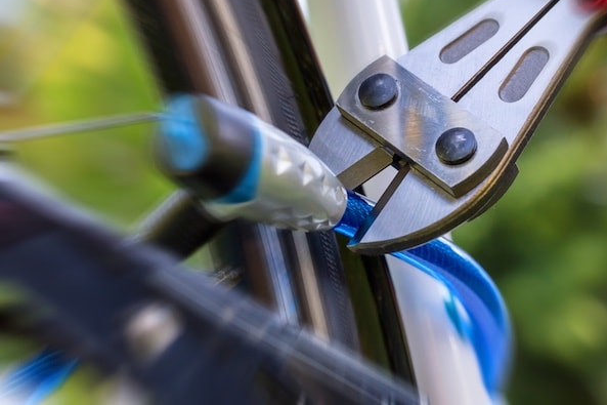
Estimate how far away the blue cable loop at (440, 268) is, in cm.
25.5
